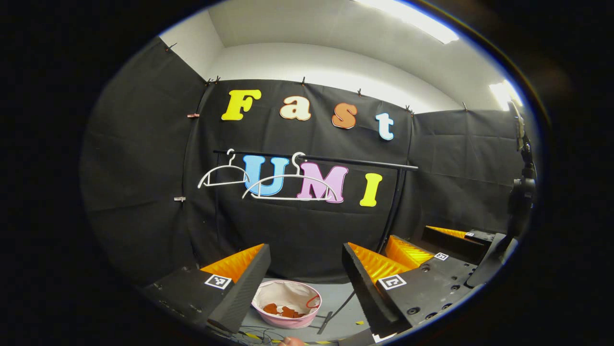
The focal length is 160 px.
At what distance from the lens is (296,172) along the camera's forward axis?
110.3 centimetres

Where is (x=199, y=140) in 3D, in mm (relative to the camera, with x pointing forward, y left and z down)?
(1001, 880, -325)

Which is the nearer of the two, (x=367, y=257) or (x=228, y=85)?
(x=367, y=257)

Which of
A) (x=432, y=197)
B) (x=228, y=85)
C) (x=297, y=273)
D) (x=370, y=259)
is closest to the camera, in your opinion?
(x=370, y=259)

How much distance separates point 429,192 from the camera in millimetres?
915

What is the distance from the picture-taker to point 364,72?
1095 millimetres

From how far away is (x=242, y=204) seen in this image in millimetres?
1069

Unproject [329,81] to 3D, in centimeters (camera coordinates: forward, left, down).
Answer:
(110.5, -19.7, -92.6)

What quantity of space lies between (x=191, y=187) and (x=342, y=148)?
1.247 metres

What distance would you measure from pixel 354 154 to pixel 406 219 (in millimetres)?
809

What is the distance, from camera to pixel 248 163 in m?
1.063

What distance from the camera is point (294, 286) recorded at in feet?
3.509

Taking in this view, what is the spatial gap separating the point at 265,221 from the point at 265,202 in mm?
173

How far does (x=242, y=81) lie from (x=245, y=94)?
18.8 cm

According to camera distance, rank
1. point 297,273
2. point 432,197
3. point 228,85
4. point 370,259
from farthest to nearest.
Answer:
point 297,273
point 228,85
point 432,197
point 370,259

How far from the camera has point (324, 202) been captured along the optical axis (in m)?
1.116

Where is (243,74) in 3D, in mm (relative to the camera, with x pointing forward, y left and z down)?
(1032, 585, -1055)

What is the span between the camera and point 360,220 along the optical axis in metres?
1.149

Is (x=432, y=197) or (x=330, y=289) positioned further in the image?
(x=330, y=289)

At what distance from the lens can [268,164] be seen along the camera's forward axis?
1.078 m

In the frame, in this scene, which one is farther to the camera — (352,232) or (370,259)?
(352,232)

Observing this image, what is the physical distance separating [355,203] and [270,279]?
115.1cm

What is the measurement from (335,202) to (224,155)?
3.070 ft
